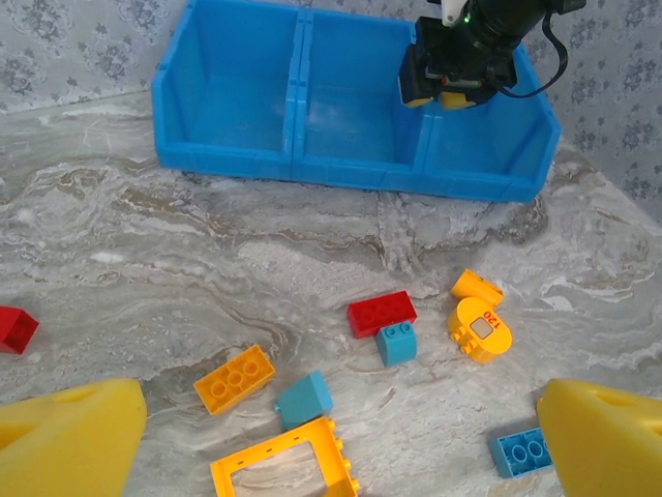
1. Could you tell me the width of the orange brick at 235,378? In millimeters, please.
Roughly 35 millimeters
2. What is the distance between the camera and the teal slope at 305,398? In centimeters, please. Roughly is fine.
Roughly 34 centimeters
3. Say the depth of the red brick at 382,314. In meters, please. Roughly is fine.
Roughly 0.41 meters
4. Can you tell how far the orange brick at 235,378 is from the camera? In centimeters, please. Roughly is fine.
Roughly 36 centimeters
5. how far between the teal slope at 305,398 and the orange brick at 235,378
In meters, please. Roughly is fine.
Roughly 0.07 meters
